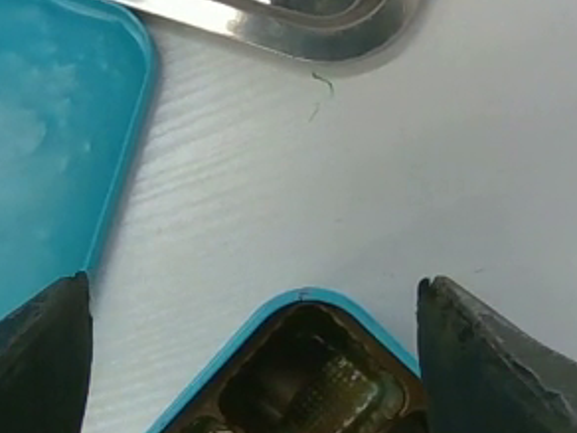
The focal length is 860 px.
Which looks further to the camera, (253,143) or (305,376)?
(253,143)

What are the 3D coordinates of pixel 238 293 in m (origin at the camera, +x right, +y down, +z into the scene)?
(-0.018, 0.027, 0.298)

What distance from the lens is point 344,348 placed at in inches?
10.29

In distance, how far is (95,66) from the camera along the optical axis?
0.310m

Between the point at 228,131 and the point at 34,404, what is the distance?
0.671 ft

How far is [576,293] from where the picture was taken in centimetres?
29.5

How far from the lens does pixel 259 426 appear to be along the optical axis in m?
0.262

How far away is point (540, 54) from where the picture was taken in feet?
1.012

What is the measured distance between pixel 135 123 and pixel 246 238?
5.7cm

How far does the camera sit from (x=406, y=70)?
1.013 feet

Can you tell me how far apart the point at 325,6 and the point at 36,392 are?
230mm

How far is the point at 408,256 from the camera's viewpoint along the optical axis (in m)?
0.298

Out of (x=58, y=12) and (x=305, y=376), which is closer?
(x=305, y=376)

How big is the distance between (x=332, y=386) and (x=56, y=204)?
118 mm

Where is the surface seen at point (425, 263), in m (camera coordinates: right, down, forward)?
(0.047, 0.016, 0.298)

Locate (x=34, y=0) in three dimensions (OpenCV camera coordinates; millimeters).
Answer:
(-95, -81, 314)

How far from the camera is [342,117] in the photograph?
0.307 meters

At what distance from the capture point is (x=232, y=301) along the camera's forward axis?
297 mm

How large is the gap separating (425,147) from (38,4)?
0.500 ft
